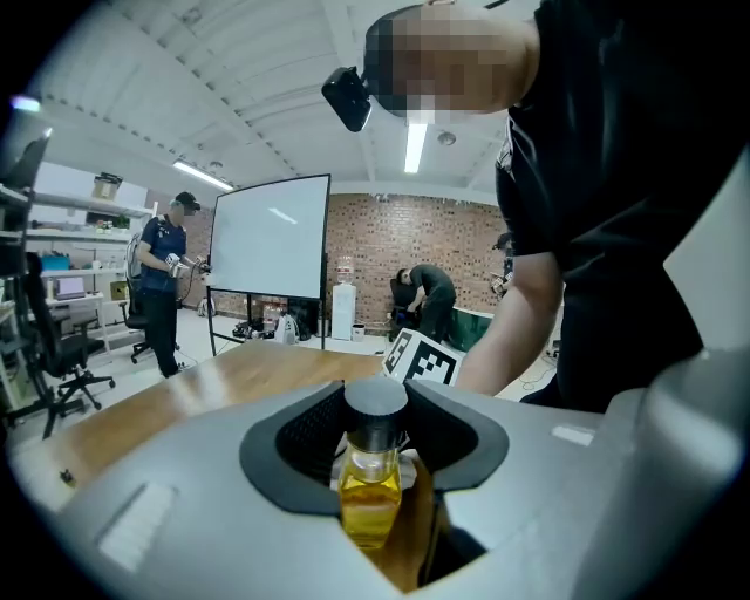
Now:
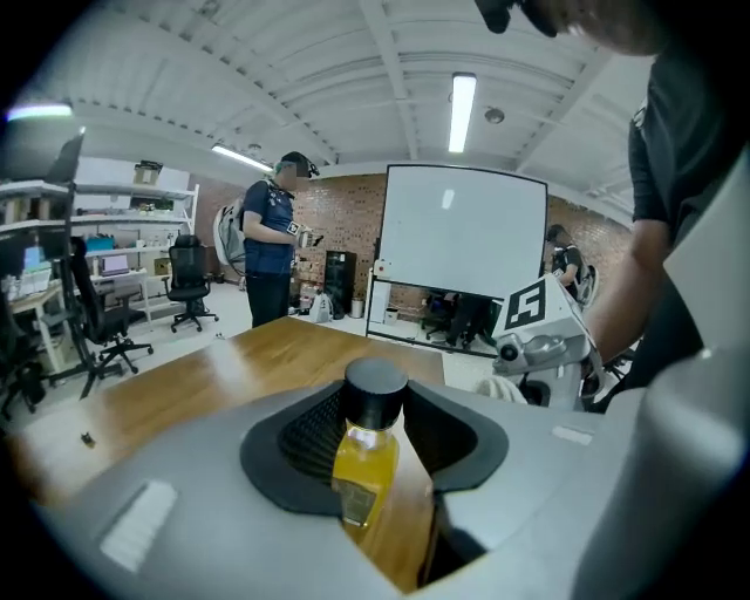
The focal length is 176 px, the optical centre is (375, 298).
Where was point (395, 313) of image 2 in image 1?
[362, 329]
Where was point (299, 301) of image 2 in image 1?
[262, 324]
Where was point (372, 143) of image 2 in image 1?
[332, 164]
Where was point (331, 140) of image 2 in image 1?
[292, 160]
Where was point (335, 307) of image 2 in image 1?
[301, 328]
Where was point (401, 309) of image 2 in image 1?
[367, 325]
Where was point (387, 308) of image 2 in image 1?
[353, 325]
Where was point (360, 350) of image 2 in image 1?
[334, 364]
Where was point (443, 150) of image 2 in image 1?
[399, 171]
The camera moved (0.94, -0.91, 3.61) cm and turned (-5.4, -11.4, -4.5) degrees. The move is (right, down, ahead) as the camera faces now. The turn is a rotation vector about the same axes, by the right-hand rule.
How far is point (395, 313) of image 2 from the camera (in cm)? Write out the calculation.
Match in image 1: (362, 329)
Lens distortion: small
With the camera's turn undone = (362, 329) rotated by (5.4, 11.4, 4.5) degrees = (395, 312)
Parallax in y = 312 − 313 = -1 px, too small to triangulate
Depth by eye ≈ 281.0 cm
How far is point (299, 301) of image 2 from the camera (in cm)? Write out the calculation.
Match in image 1: (262, 324)
Lens distortion: too large to triangulate
Depth by eye ≈ 308.3 cm
